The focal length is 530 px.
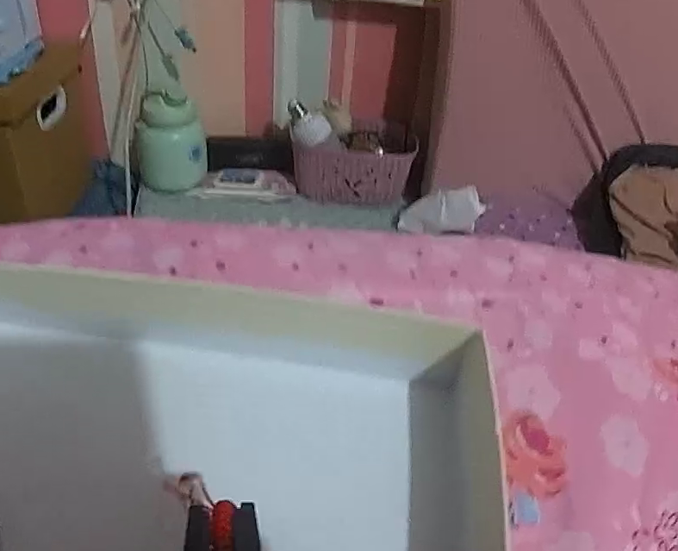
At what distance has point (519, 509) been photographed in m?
0.164

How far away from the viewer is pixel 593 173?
81.8 cm

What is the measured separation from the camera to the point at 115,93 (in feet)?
2.632

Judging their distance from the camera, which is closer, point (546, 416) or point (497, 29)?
point (546, 416)

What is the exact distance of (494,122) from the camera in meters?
0.758

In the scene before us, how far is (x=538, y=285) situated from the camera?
0.253 m

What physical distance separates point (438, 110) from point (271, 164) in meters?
0.299

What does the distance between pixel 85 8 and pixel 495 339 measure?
2.618ft

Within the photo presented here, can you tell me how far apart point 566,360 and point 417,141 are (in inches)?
26.34

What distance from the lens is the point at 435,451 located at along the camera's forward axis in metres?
0.175

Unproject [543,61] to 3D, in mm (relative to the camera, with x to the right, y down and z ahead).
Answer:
(317, -326, 713)

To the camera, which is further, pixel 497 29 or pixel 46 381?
pixel 497 29

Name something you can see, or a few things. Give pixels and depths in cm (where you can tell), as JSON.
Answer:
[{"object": "tray", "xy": [131, 284], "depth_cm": 17.7}, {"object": "red cord bracelet", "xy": [223, 535]}]

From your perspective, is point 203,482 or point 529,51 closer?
point 203,482

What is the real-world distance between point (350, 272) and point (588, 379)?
115 mm

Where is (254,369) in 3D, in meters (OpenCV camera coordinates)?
(-0.031, 0.034, 0.191)

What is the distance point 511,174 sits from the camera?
2.647 ft

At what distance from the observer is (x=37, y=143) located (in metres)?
0.629
